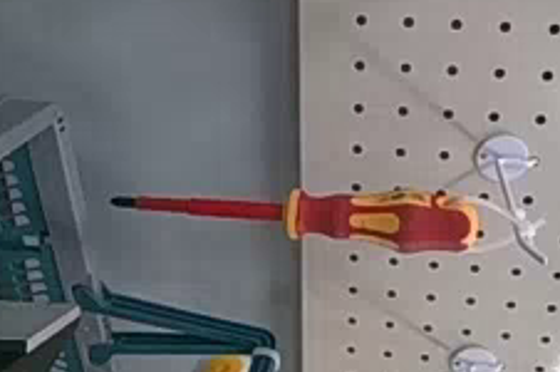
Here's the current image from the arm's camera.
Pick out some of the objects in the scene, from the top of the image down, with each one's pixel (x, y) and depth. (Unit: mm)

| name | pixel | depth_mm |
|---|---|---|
| white hook | [506, 157] | 346 |
| red and yellow screwdriver | [402, 221] | 269 |

